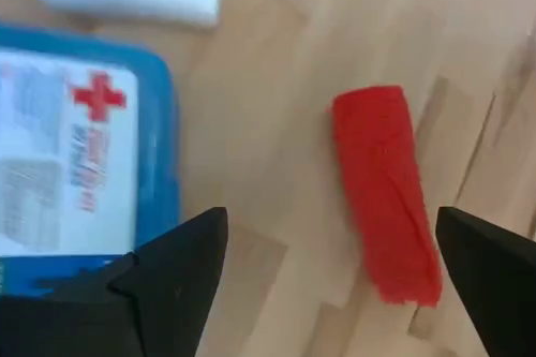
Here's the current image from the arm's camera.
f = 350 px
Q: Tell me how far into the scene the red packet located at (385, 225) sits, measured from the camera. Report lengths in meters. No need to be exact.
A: Around 0.18m.
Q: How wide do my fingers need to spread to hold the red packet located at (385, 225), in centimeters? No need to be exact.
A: Around 4cm.
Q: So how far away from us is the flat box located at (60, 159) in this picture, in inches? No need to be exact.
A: Around 5in.
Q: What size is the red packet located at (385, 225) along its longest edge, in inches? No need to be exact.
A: Around 5in.
